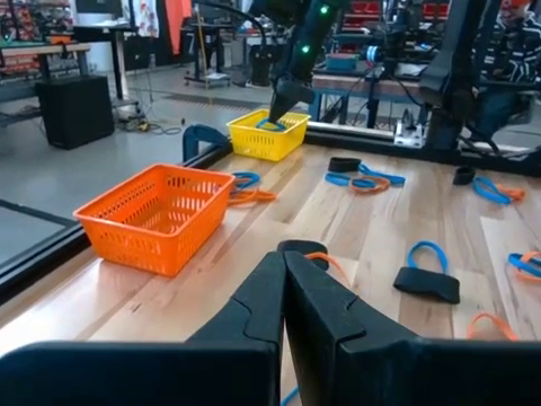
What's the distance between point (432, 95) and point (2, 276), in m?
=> The distance is about 0.662 m.
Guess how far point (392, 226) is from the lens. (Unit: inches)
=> It's about 18.2 in away.
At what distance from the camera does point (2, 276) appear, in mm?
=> 308 mm from the camera.
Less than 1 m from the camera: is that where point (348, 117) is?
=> no
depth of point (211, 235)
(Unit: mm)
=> It's about 421 mm away.
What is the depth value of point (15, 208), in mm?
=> Around 2217 mm.
